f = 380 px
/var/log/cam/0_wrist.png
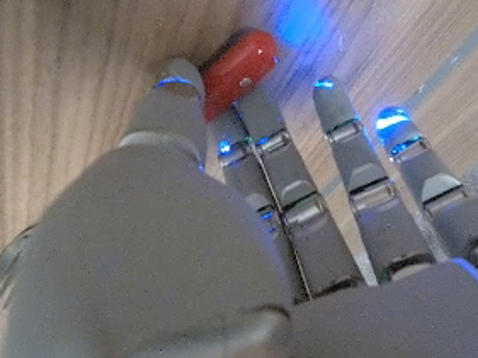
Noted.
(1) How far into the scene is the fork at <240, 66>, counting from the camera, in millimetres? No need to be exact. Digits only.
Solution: 132
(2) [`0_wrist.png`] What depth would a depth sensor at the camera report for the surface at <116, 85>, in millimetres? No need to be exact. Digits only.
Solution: 141
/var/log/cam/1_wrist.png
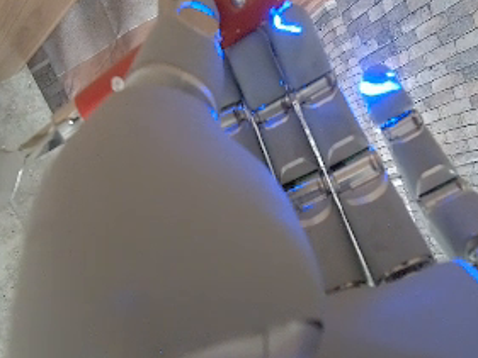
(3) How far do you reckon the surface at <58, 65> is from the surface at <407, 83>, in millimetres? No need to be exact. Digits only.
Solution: 708
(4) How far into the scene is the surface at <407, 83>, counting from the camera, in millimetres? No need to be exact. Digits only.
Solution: 504
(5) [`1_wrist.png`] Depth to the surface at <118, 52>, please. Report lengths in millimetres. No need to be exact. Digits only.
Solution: 733
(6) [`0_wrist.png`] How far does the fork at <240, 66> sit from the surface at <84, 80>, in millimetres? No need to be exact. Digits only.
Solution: 55
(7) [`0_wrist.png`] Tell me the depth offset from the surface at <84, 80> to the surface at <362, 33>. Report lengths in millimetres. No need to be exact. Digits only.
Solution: 43
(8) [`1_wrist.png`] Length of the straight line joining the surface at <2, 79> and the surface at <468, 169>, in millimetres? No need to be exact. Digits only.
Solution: 977
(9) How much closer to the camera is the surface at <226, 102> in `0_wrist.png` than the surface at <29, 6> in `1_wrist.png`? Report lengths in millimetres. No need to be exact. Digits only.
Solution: 490
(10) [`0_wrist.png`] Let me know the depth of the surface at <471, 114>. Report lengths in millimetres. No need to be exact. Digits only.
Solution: 322
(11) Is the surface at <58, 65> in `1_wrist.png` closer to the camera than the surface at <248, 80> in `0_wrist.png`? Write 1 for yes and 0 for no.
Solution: 0
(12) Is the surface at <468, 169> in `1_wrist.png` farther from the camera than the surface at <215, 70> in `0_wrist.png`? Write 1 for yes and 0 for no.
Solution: 1
